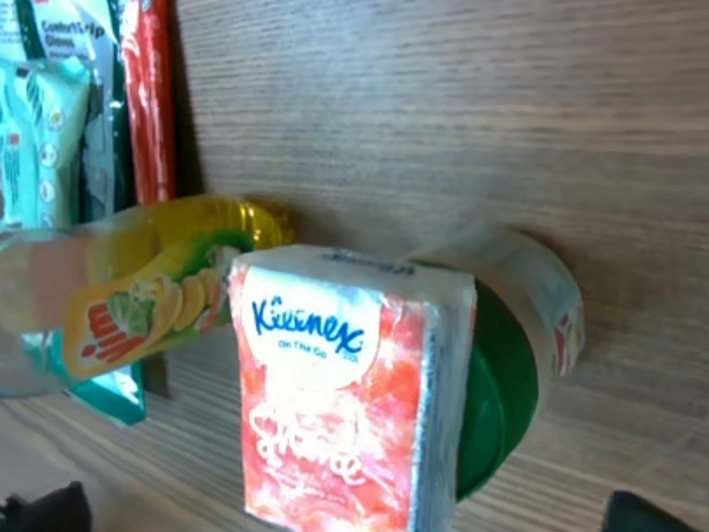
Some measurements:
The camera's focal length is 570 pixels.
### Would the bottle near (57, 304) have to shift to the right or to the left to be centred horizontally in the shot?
Right.

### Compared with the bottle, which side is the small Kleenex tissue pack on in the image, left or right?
Right.

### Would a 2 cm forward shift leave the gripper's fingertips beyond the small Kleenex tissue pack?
No.

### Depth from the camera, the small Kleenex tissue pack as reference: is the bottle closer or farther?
Farther.

